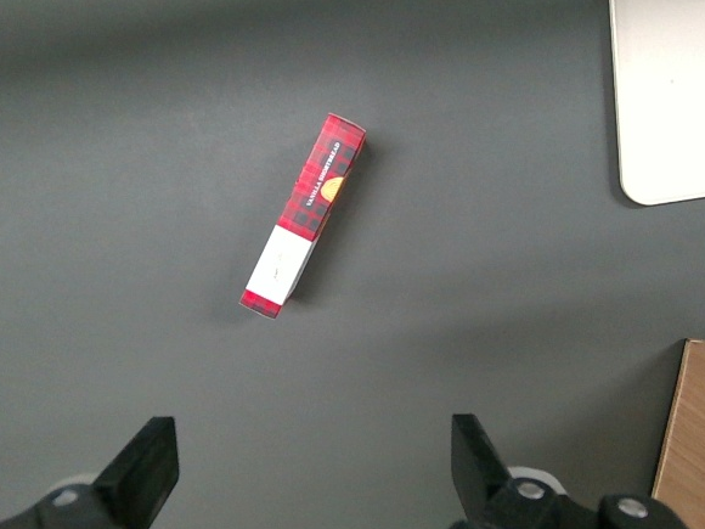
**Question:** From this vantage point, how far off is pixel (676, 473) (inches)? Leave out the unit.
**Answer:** 21.4

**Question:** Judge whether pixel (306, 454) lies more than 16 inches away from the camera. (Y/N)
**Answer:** Y

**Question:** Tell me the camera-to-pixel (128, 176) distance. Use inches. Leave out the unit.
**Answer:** 21.1

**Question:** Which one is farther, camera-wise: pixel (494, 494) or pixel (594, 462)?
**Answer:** pixel (594, 462)

